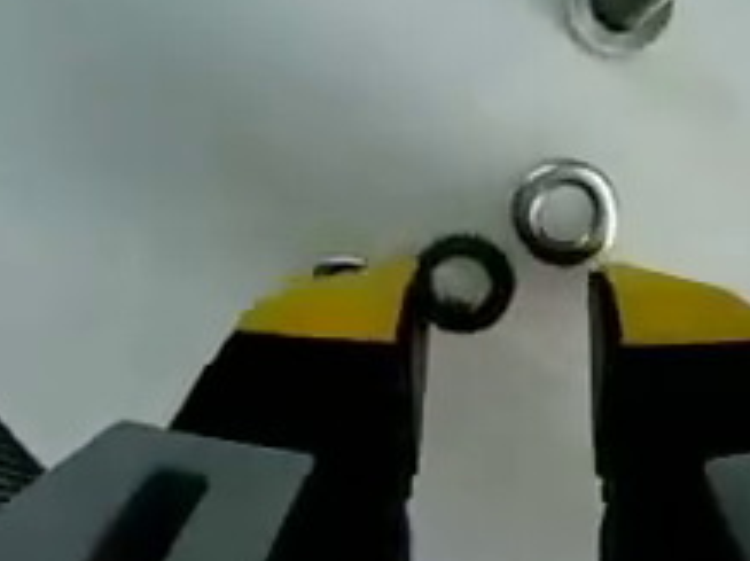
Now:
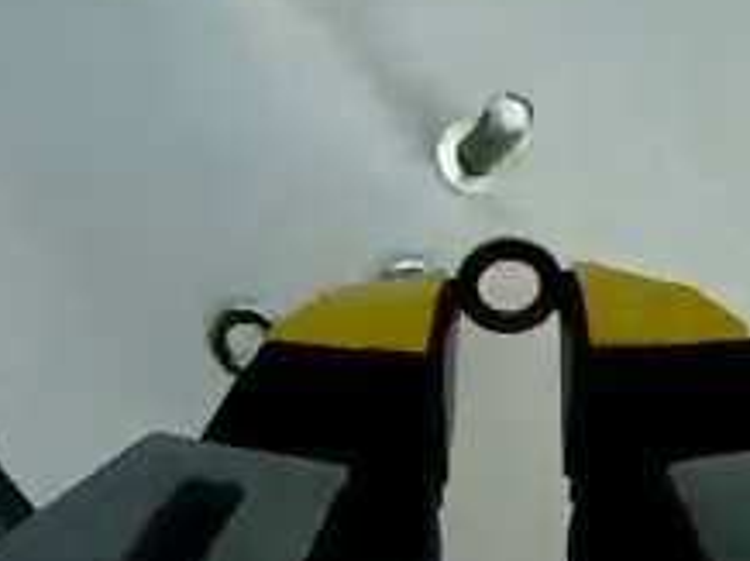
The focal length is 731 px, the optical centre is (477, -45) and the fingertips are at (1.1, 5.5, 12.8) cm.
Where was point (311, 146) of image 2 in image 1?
[385, 20]
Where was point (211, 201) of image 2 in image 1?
[264, 114]
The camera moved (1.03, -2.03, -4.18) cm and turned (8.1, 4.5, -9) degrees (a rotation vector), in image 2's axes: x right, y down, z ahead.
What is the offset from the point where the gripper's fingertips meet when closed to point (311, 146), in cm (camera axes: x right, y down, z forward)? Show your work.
Same point in image 1: (385, 20)
Lens distortion: too large to triangulate
Depth by eye ~ 18.0 cm
Right of the camera ~ -4.3 cm
Down from the camera ~ 4.9 cm
From the fingertips = (right, down, depth) - fingertips = (-4.3, 4.9, 18.0) - (1.1, 5.5, 12.8) = (-5.4, -0.6, 5.2) cm
If I closed now, would that point be between the fingertips? no
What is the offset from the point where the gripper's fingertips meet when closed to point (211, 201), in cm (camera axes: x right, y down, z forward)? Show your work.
Same point in image 1: (264, 114)
Lens distortion: too large to triangulate
Depth by eye ~ 17.1 cm
Right of the camera ~ -6.8 cm
Down from the camera ~ 6.3 cm
From the fingertips = (right, down, depth) - fingertips = (-6.8, 6.3, 17.1) - (1.1, 5.5, 12.8) = (-7.9, 0.8, 4.3) cm
If I closed now, would that point be between the fingertips? no
